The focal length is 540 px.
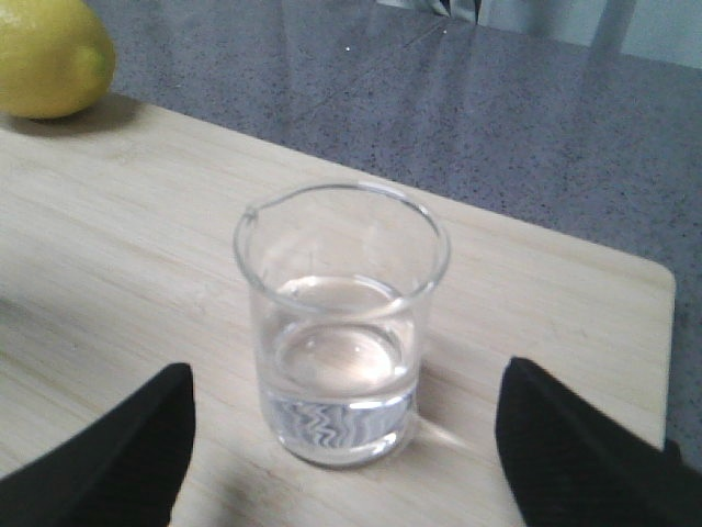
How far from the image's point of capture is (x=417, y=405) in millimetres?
158

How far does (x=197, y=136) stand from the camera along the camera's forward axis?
280 mm

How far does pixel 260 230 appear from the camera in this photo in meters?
0.132

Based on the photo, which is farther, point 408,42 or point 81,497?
point 408,42

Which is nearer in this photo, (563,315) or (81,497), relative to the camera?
(81,497)

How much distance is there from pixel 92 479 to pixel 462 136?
11.77 inches

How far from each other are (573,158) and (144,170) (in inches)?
9.34

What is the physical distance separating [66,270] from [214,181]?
76mm

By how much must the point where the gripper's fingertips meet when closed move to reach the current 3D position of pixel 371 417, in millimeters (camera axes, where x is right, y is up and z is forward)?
(4, -11, 22)

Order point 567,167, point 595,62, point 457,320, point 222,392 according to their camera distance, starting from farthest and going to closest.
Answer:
point 595,62, point 567,167, point 457,320, point 222,392

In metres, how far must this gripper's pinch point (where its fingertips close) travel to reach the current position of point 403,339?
0.028

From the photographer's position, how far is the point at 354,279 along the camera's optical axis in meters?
0.146

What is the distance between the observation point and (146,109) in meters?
0.300

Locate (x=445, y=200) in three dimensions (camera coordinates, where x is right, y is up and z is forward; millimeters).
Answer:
(41, 23, 243)

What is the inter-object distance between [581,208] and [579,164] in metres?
0.048

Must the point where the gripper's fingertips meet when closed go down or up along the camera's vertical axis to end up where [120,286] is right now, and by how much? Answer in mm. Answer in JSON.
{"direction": "up", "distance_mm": 20}

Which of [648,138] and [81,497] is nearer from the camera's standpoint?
[81,497]

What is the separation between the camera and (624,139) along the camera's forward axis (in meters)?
0.341

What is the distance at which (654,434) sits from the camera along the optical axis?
0.155 metres

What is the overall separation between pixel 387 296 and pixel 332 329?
1.7 centimetres

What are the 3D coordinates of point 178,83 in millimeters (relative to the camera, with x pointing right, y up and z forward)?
(-122, 116, 374)

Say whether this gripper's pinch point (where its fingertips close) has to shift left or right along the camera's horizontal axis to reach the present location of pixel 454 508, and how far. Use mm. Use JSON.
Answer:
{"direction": "right", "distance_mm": 24}

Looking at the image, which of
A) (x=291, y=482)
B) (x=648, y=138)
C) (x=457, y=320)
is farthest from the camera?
(x=648, y=138)

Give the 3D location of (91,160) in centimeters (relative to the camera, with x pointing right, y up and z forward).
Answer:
(-12.5, 4.3, 25.6)

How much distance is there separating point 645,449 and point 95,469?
0.259ft

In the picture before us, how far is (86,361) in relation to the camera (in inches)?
6.56

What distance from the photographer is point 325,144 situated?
319 millimetres
